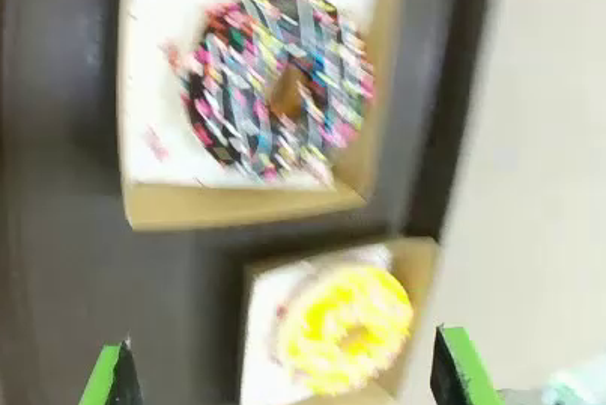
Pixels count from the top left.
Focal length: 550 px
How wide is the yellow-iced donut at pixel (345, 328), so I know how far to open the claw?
8.9 cm
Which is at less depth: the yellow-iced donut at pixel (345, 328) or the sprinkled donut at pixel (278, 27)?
the sprinkled donut
